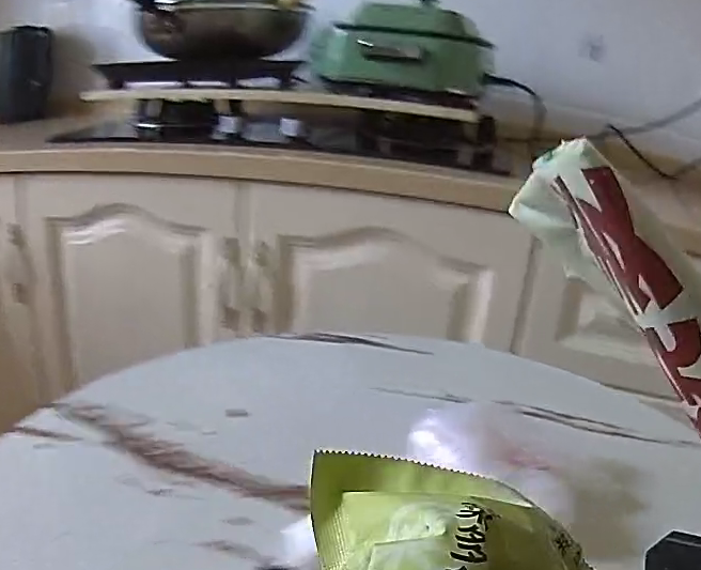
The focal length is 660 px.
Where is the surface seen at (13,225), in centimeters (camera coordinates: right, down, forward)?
(-57.9, -13.1, 107.9)

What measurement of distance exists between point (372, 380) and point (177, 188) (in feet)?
1.900

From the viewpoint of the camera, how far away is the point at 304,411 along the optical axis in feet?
1.545

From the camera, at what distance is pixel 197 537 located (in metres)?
0.337

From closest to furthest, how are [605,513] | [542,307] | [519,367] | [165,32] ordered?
1. [605,513]
2. [519,367]
3. [542,307]
4. [165,32]

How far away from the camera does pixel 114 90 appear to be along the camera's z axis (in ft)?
3.622

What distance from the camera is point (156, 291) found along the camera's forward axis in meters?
1.053

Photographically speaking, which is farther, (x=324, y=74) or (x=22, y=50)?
(x=22, y=50)

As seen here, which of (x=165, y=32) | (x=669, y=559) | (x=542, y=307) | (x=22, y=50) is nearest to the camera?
(x=669, y=559)

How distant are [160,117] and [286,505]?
0.995 m

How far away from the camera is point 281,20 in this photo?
3.652ft

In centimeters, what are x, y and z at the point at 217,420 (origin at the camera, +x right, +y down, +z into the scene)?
(-9.1, 8.9, 45.1)

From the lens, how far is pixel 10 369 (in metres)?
1.188

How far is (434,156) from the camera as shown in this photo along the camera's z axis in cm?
102.6

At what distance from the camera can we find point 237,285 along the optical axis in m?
1.015

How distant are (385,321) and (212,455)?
1.919 ft

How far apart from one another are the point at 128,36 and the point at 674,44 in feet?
4.008

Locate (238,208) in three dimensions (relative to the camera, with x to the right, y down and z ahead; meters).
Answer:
(-0.160, -0.114, 0.974)

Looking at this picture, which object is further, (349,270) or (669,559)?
(349,270)

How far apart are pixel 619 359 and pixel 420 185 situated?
369mm

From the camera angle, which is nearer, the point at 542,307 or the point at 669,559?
the point at 669,559

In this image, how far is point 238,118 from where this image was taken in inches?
42.09

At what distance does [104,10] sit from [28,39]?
0.646ft
